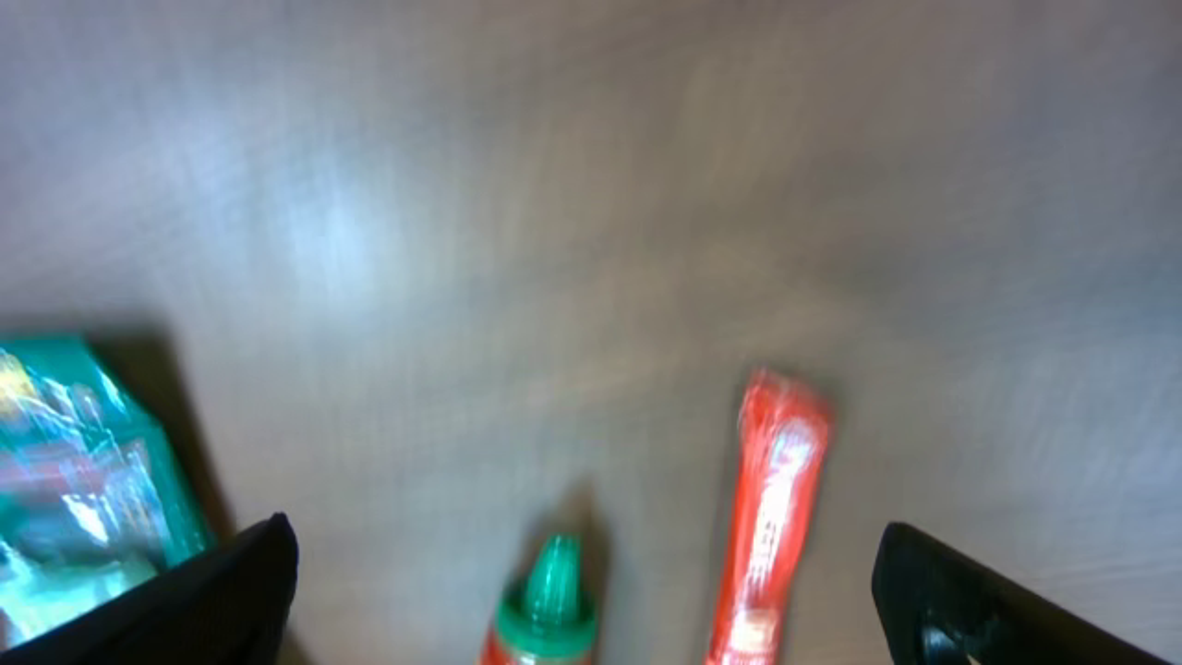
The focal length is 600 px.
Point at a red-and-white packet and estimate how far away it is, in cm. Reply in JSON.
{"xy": [785, 422], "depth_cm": 21.0}
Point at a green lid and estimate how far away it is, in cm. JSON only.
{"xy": [547, 621], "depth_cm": 24.8}
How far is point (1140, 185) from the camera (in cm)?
17.8
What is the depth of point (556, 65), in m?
0.191
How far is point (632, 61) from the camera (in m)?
0.187
